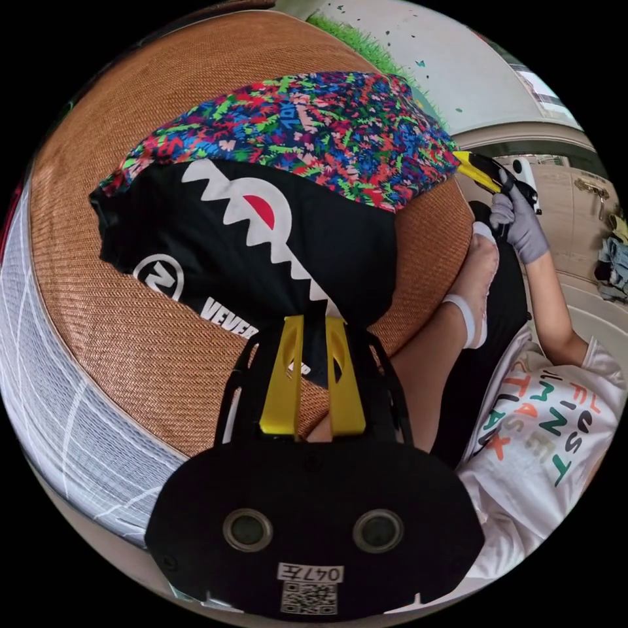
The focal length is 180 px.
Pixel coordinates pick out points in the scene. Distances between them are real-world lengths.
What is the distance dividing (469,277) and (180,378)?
0.719 meters

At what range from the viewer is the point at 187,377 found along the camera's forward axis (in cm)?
25.3

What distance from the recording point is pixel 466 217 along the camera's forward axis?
1.322ft

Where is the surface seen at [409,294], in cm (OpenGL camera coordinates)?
(20.8, 5.6, -37.6)

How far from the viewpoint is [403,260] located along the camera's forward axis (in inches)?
13.60

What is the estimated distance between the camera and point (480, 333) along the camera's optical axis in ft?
1.334

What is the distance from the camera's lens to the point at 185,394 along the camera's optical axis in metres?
0.257

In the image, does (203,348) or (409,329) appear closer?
(203,348)

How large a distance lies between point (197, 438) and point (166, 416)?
7.9 cm

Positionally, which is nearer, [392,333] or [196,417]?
[196,417]

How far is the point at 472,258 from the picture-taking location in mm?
420

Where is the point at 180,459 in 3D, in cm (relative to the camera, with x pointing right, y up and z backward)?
(-30.7, -31.5, -27.1)

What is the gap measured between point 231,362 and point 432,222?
0.515 m

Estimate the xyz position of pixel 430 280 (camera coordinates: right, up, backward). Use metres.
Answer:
(0.276, 0.094, -0.391)

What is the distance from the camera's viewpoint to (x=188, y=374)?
25.2cm

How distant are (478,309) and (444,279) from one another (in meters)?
0.142

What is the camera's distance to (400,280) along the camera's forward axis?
355mm

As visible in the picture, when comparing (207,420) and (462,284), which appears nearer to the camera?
(207,420)

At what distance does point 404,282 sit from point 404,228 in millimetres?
115

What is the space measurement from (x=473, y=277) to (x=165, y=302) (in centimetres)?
71.0

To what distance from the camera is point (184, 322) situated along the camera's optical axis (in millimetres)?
234
